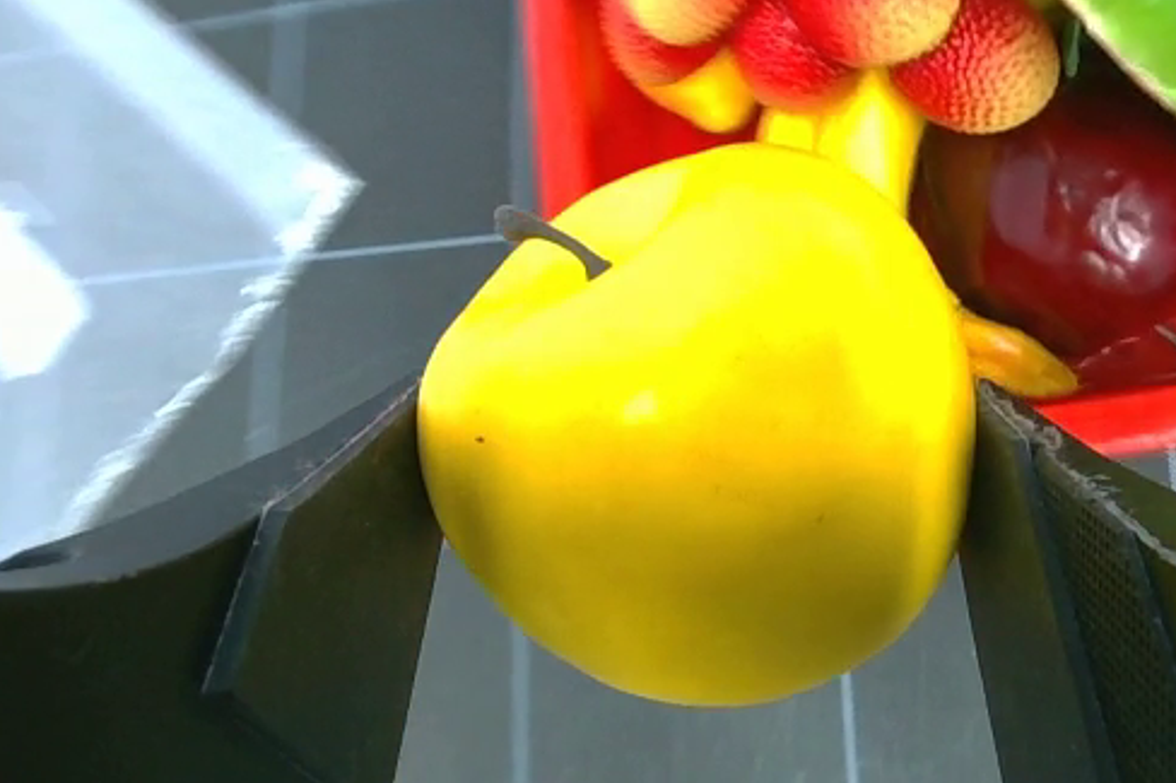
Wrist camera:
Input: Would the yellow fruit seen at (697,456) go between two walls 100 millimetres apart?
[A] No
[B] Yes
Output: B
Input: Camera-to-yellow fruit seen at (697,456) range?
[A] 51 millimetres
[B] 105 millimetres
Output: B
